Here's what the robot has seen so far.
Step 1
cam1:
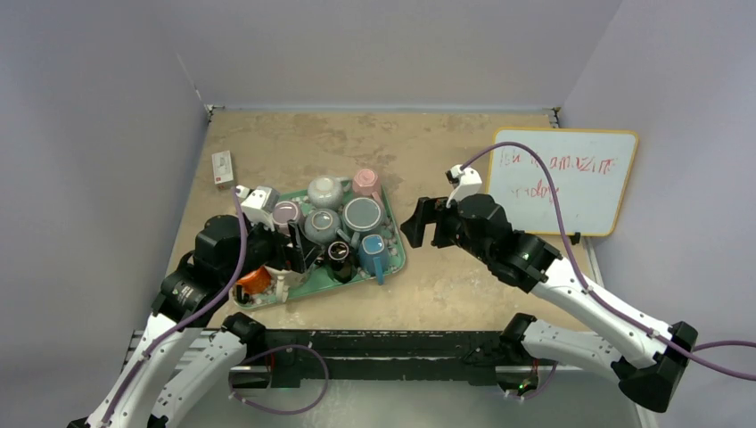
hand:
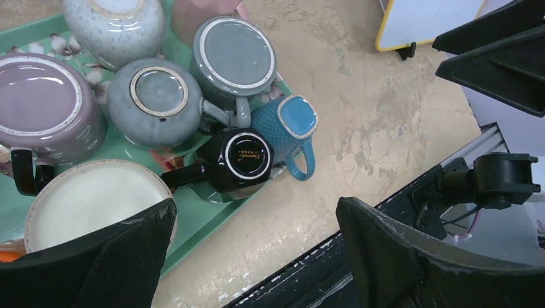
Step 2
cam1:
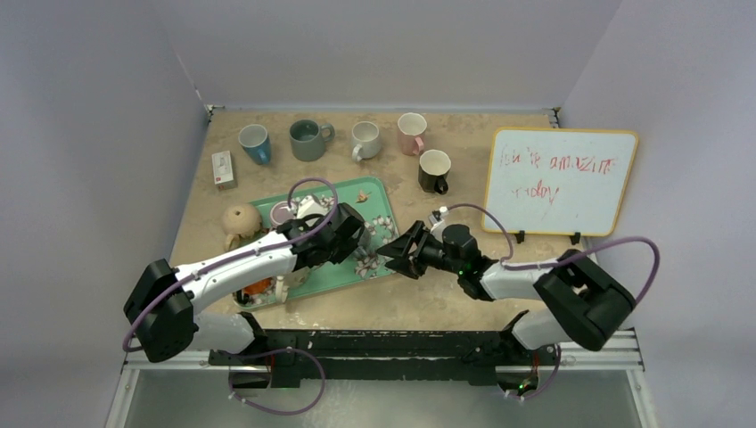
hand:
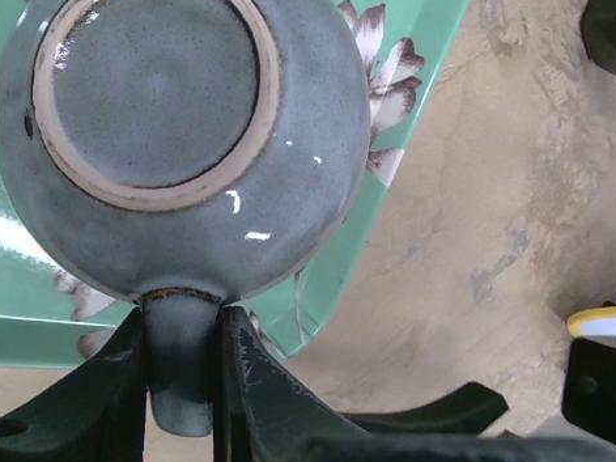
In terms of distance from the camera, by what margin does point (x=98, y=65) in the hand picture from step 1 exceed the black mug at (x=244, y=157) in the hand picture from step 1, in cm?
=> 5.9 centimeters
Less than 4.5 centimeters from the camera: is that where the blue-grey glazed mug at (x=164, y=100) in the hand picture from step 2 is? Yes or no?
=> no
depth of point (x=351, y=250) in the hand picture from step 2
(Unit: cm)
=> 28.1 centimeters
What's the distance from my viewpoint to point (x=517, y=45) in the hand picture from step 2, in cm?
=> 32.0 centimeters
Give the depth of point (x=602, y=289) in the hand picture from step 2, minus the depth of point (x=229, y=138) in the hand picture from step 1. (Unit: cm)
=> 23.1 centimeters
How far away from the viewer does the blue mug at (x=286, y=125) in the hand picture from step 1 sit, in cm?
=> 30.6 centimeters
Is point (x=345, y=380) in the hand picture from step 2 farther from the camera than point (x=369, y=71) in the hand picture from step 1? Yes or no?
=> no
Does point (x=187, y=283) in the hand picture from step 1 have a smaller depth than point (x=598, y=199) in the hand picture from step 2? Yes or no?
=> yes
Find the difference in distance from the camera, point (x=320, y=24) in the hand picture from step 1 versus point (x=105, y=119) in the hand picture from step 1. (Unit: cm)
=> 19.5 centimeters
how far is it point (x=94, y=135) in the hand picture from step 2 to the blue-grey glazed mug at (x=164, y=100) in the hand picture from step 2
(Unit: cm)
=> 1.5 centimeters
